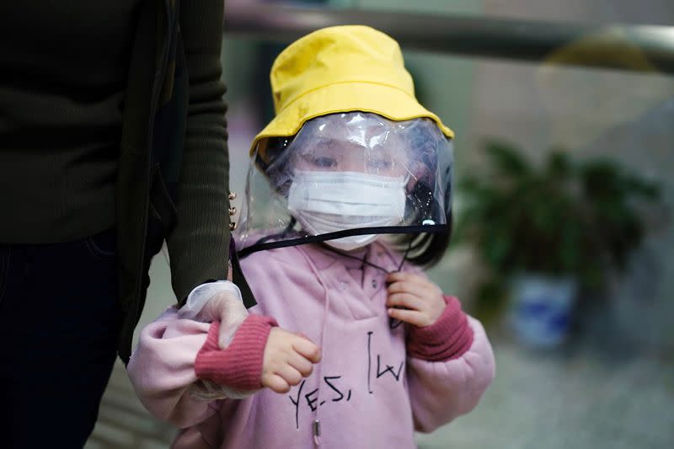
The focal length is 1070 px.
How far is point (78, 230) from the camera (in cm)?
116.9
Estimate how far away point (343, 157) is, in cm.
128.4
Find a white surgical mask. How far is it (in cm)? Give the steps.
Position in the image: (346, 204)
Opposite edges: (288, 201), (404, 205)
Size in the image = sqrt((404 - 288)^2 + (205 - 201)^2) = 116 px
True size ≈ 13.8 cm
Depth = focal length * true size / size in the image = 1070 * 13.8 / 116 = 127.3 cm
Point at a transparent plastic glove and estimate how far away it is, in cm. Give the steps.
Position in the image: (229, 320)
Opposite edges: (215, 282), (218, 398)
Size in the image = sqrt((218 - 215)^2 + (398 - 282)^2) = 116 px
True size ≈ 12.5 cm
Depth = focal length * true size / size in the image = 1070 * 12.5 / 116 = 115.3 cm
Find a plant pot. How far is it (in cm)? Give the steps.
Position in the image: (542, 308)
Opposite edges: (537, 346), (546, 275)
Size in the image = sqrt((546 - 537)^2 + (346 - 275)^2) = 72 px
True size ≈ 20.0 cm
Depth = focal length * true size / size in the image = 1070 * 20.0 / 72 = 297.2 cm
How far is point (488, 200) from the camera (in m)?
3.025
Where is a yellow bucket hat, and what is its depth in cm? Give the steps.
Position in the image: (341, 81)
Opposite edges: (272, 88), (409, 74)
Size in the image = sqrt((409 - 272)^2 + (88 - 74)^2) = 138 px
True size ≈ 16.9 cm
Depth = focal length * true size / size in the image = 1070 * 16.9 / 138 = 131.0 cm
